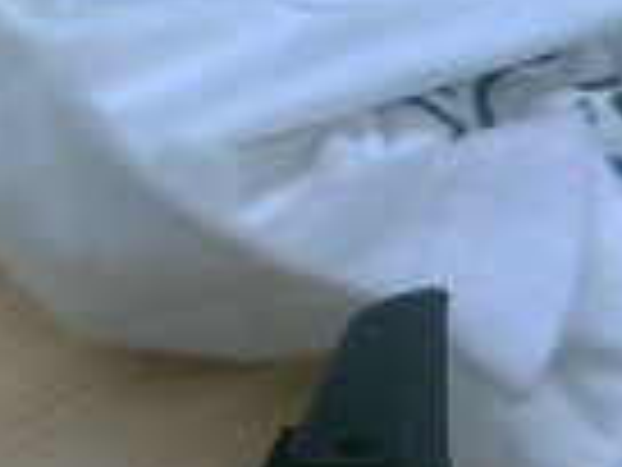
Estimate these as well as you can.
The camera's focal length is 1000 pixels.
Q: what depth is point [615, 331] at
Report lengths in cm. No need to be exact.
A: 15
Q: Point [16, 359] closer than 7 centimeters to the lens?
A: no
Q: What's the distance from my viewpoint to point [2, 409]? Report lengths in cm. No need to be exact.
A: 18
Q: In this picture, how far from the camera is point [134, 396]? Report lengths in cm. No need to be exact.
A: 18
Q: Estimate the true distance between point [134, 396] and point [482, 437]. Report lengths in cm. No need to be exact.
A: 6
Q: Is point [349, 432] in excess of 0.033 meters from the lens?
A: yes
